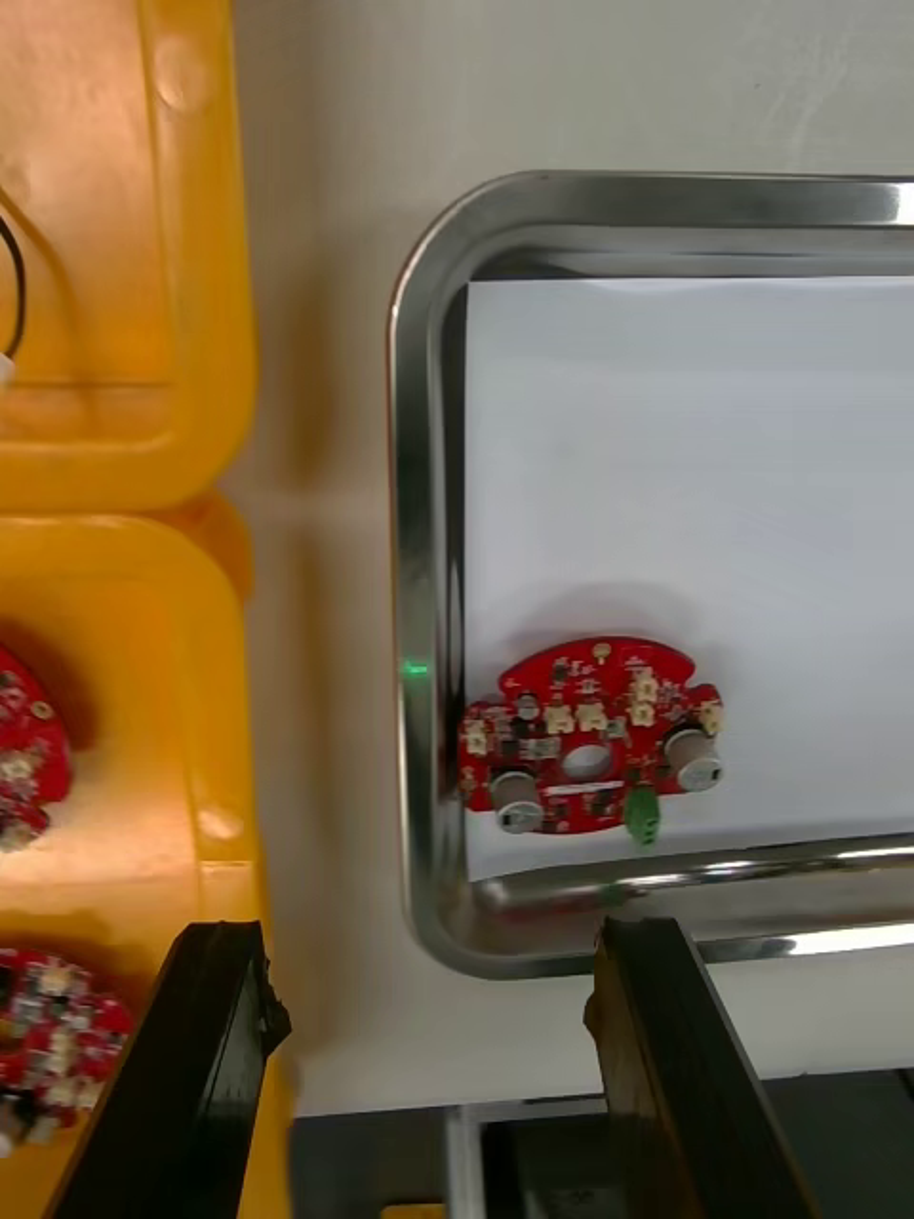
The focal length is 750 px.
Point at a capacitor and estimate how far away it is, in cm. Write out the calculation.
Pixel: (515, 802)
Opposite edges: (508, 772), (525, 831)
Apparent size = √((525 - 508)² + (831 - 772)²) = 61 px
True size ≈ 2.0 cm
Depth = focal length · true size / apparent size = 750 · 2.0 / 61 = 24.6 cm
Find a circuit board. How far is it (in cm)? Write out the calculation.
Pixel: (581, 734)
Opposite edges: (459, 739), (713, 739)
Apparent size = 713 - 459 = 254 px
True size ≈ 8.6 cm
Depth = focal length · true size / apparent size = 750 · 8.6 / 254 = 25.4 cm
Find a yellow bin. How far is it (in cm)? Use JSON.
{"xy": [122, 166], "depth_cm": 19.0}
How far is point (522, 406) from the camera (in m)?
0.22
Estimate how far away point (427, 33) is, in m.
0.19
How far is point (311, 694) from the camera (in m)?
0.25
